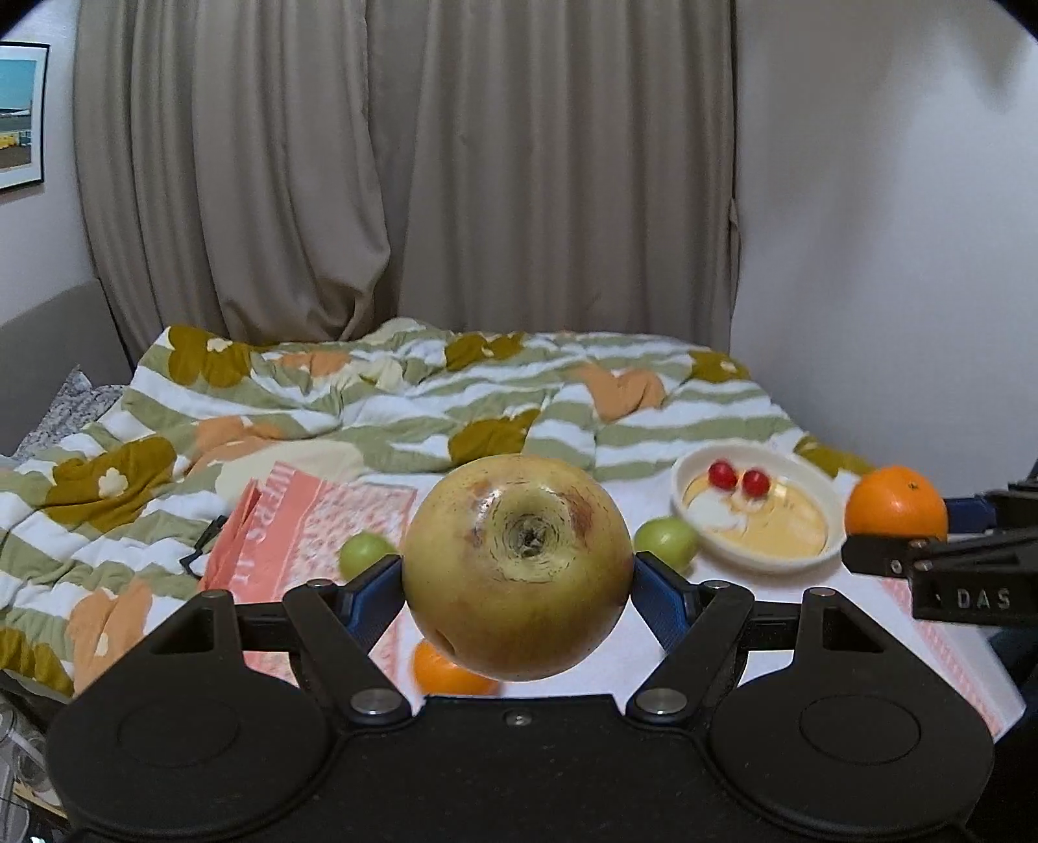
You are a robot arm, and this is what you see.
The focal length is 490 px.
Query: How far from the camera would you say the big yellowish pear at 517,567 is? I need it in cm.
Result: Around 11.7 centimeters.
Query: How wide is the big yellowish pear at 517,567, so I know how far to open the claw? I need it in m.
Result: Around 0.064 meters.
